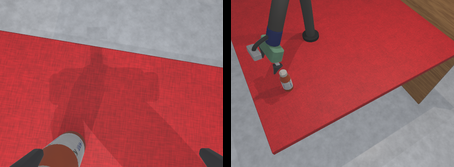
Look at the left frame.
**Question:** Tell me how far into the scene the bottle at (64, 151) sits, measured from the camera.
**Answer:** 12.2 centimetres

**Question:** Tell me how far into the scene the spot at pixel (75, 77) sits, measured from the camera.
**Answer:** 21.0 centimetres

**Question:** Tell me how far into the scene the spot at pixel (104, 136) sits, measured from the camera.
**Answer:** 20.1 centimetres

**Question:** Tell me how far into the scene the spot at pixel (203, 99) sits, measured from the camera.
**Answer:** 22.1 centimetres

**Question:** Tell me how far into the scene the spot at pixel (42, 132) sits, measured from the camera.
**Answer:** 19.5 centimetres

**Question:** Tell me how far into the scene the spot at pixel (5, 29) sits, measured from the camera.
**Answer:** 87.4 centimetres

